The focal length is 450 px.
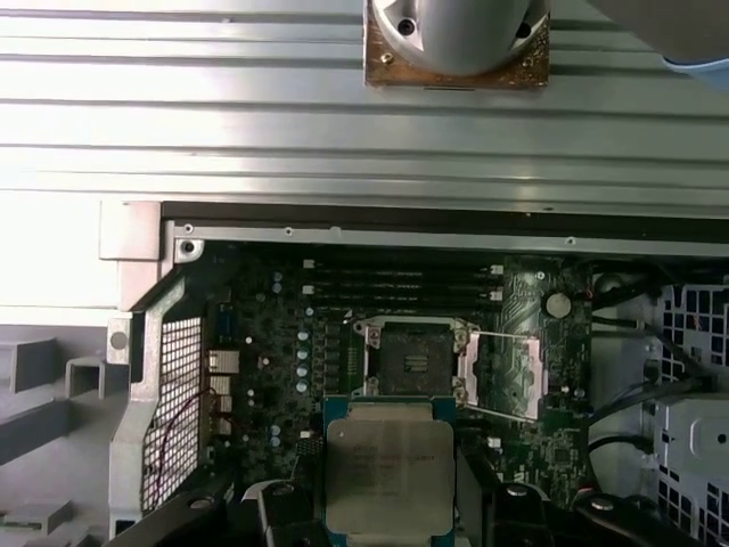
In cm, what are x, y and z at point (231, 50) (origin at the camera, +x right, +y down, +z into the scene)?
(-11.6, -20.2, 39.7)

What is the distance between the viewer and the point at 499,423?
0.366 m

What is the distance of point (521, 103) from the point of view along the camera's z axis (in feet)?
1.292

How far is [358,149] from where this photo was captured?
395 millimetres

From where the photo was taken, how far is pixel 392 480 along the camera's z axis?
14.9cm

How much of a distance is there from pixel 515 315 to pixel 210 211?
254mm

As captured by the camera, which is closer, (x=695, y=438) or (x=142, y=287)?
(x=142, y=287)

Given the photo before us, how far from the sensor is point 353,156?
0.395 meters

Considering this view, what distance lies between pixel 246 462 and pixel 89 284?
0.679ft

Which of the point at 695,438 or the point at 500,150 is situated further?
the point at 500,150

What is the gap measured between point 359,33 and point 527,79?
15.2 cm

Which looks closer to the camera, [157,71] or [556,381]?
[556,381]

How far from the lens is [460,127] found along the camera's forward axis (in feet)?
1.293

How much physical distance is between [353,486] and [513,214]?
0.144m

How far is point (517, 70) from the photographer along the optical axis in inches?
15.15

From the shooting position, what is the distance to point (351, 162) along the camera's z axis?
1.294 ft

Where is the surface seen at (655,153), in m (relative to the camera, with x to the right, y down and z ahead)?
(0.257, -0.110, 0.392)

